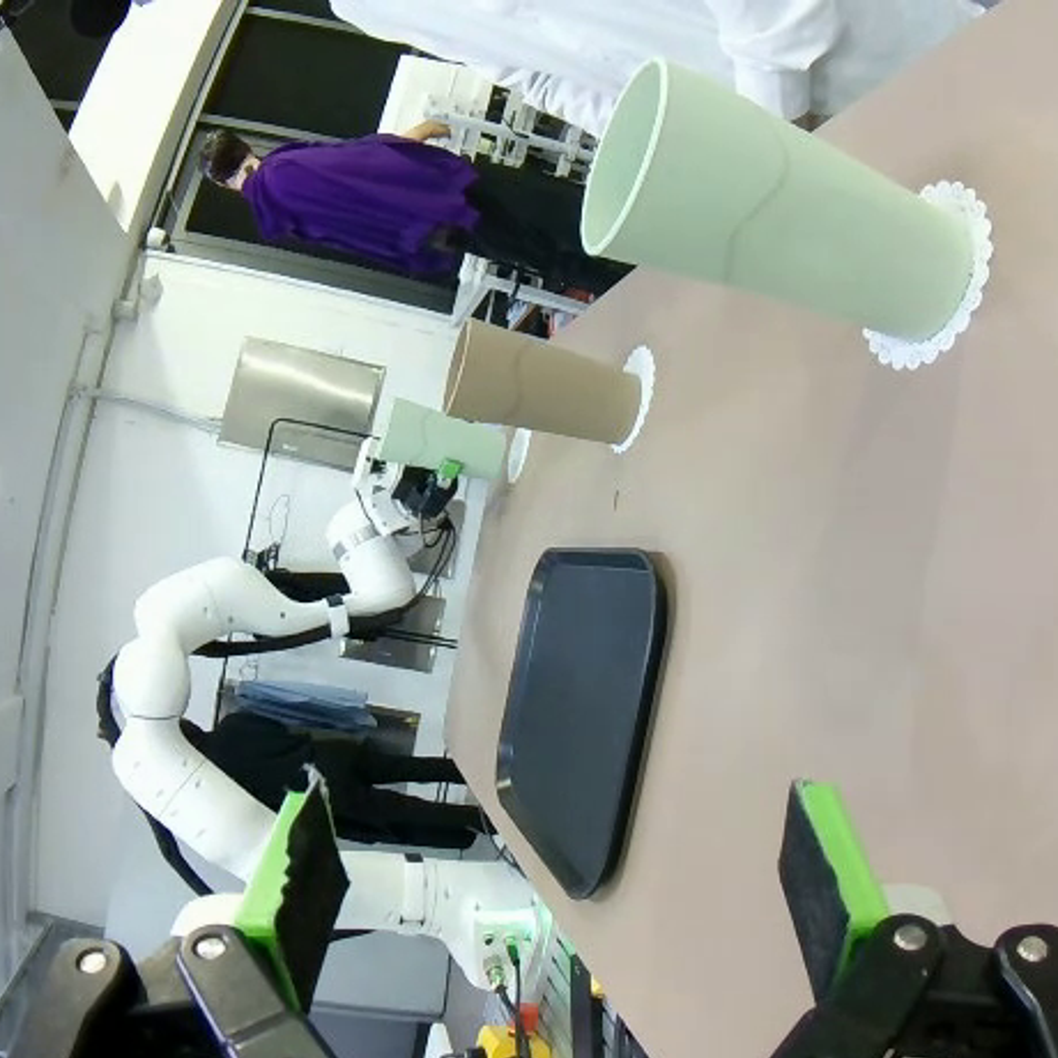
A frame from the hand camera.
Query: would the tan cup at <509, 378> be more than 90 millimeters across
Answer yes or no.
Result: No
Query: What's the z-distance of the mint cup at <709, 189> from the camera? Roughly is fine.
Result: 278 millimeters
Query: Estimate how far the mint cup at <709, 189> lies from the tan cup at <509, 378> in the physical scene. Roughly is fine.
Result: 384 millimeters
